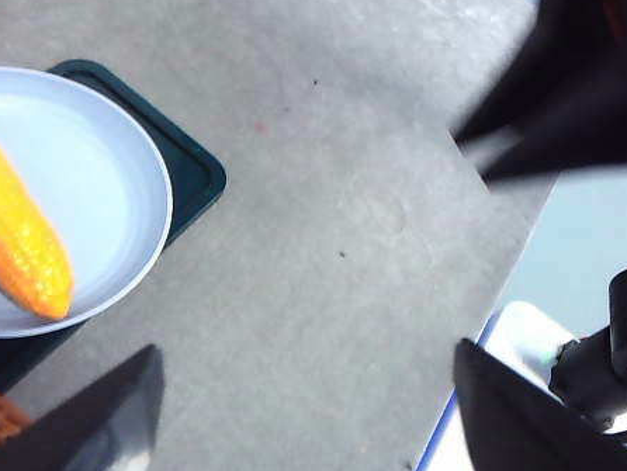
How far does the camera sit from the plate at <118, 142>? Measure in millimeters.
483
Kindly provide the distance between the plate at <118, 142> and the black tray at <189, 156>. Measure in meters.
0.055
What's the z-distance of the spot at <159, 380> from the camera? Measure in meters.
0.124
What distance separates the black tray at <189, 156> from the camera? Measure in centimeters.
50.9
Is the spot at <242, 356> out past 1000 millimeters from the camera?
No.
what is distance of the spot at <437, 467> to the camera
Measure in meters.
0.456
